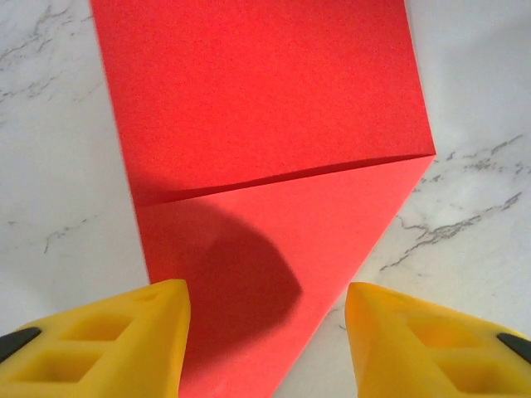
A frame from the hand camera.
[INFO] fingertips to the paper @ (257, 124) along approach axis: 4.6 centimeters
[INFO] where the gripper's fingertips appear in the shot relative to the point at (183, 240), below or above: Below
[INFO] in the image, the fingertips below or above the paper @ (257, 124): Below
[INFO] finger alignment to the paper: Left by 0.4 centimeters, up by 3.8 centimeters
